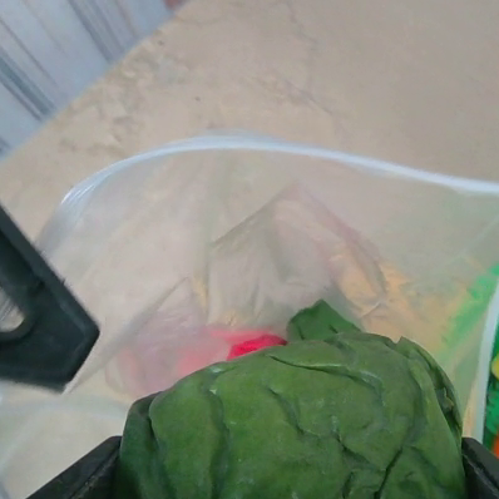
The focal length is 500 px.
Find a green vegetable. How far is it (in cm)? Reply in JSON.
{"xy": [292, 473], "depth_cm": 8.1}
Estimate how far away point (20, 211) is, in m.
0.52
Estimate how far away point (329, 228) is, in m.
0.44
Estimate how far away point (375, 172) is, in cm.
44.7
